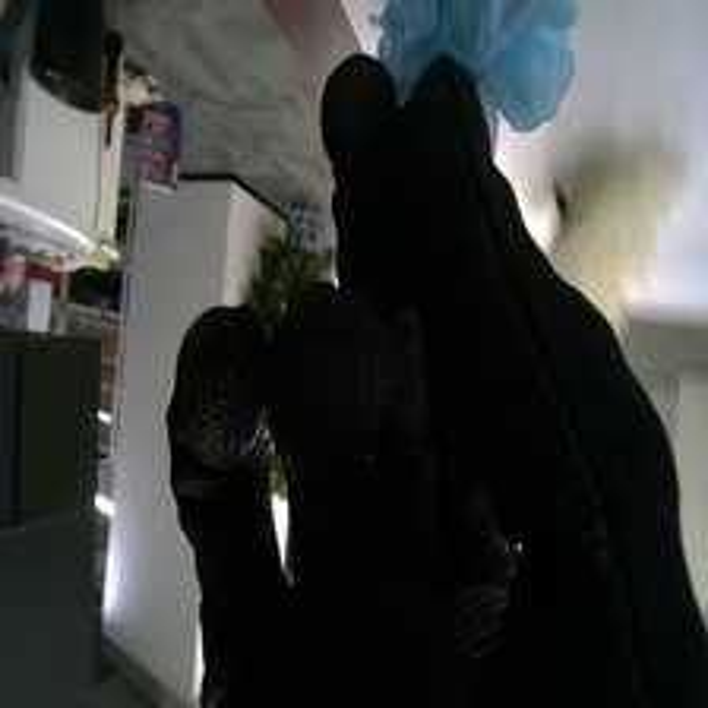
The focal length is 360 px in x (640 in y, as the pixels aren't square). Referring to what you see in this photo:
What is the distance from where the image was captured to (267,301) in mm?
2514

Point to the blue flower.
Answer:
[482, 52]
